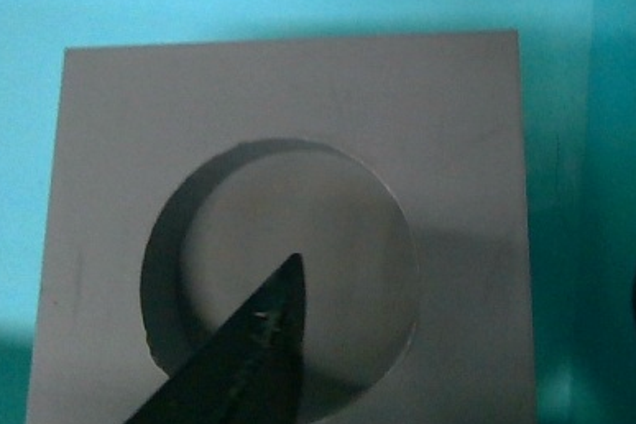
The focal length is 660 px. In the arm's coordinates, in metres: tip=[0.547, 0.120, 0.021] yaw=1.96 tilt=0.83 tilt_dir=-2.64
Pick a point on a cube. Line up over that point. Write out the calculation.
Cube: pixel (436, 217)
Going straight down, the gripper lands at: (457, 277)
Offset right in the image: about -0.003 m
Offset up in the image: about 0.010 m
Image right, in the arm's axes = (cos(yaw), sin(yaw)) = (cos(1.96), sin(1.96)) = (-0.379, 0.925)
Image up, in the arm's axes = (-sin(yaw), cos(yaw)) = (-0.925, -0.379)
Move = offset right * image right + offset up * image up = -0.003 * (-0.379, 0.925) + 0.010 * (-0.925, -0.379) = (-0.008, -0.007) m
Goal = tip + move = (0.547, 0.120) + (-0.008, -0.007) = (0.539, 0.113) m
Distance to move = sqrt((-0.008)^2 + (-0.007)^2) = 0.011 m
Already lined up (within 0.02 m)? 0.011 < 0.02, so yes
